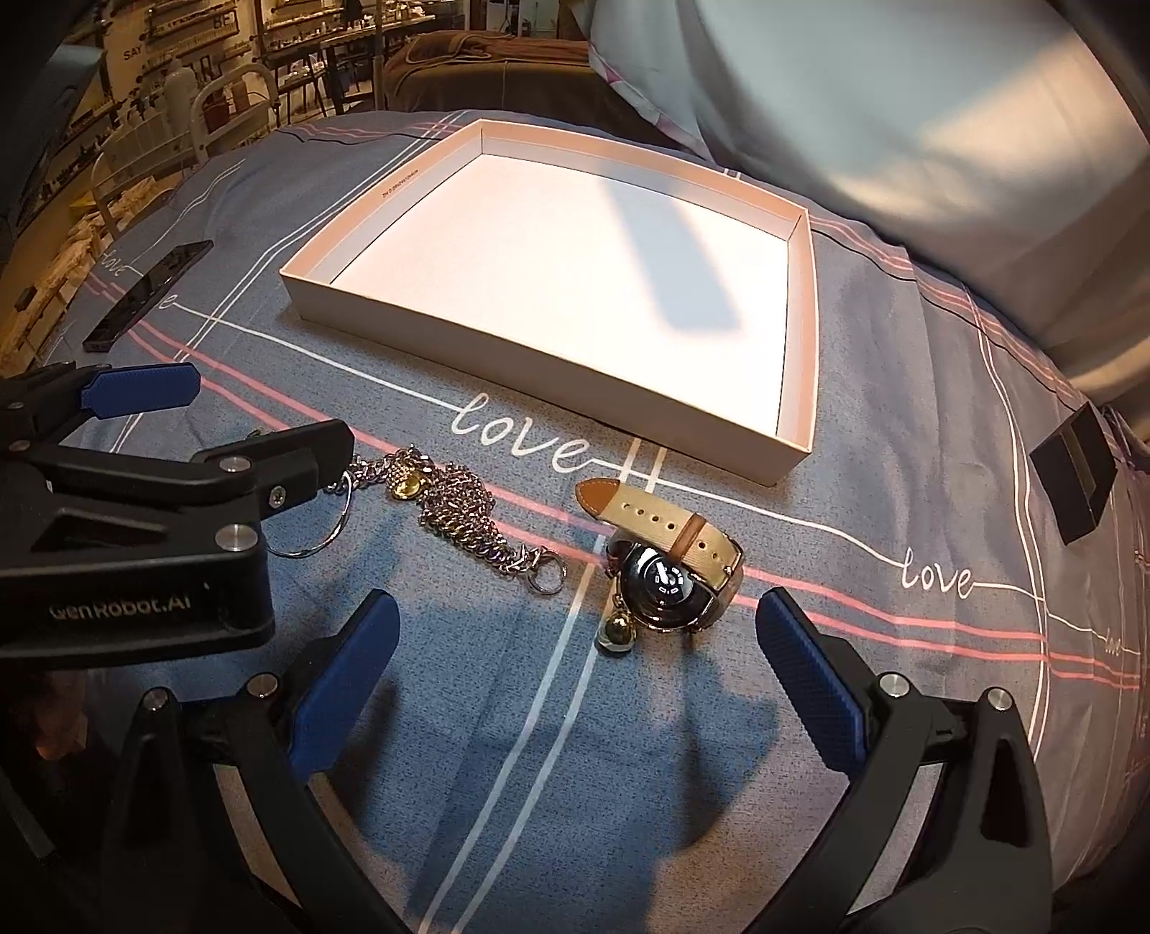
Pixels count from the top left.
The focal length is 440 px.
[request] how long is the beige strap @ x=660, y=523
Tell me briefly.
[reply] 59 millimeters end to end.
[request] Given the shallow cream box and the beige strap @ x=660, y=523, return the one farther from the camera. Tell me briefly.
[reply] The shallow cream box, I'd say.
